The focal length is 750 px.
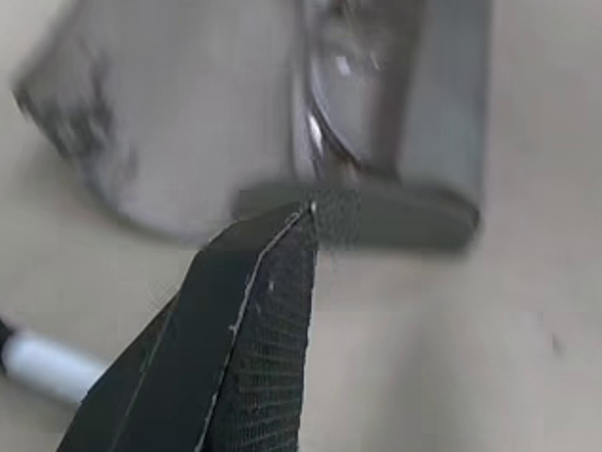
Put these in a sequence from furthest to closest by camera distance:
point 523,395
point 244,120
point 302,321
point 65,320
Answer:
point 244,120, point 65,320, point 523,395, point 302,321

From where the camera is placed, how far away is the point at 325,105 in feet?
0.589

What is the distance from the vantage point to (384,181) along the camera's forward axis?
158 millimetres

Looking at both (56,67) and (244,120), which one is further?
(244,120)

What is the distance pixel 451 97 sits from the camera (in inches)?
6.86

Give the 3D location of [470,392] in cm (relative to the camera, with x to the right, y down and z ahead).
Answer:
(3.5, 3.5, 15.5)

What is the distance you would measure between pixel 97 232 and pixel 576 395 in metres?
0.120

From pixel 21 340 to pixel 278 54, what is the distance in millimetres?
108

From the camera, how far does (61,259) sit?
19.1 cm

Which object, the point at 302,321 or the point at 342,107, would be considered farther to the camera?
the point at 342,107

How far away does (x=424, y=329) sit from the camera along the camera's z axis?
0.541 ft

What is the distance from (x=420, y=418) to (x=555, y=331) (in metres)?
0.035

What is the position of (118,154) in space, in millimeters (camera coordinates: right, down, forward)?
(-45, -18, 193)

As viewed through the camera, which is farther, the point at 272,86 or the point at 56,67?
the point at 272,86

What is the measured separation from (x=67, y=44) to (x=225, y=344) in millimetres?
123

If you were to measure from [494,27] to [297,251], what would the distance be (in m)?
0.158

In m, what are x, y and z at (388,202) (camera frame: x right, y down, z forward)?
(0.019, -0.005, 0.163)

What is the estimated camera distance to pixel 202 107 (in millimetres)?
217

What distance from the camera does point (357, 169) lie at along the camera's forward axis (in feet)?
0.531

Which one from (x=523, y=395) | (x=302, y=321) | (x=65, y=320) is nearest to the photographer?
(x=302, y=321)

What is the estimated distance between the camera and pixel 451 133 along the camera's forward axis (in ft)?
0.551

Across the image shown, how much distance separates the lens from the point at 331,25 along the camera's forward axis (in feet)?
0.637

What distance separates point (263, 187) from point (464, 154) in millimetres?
46
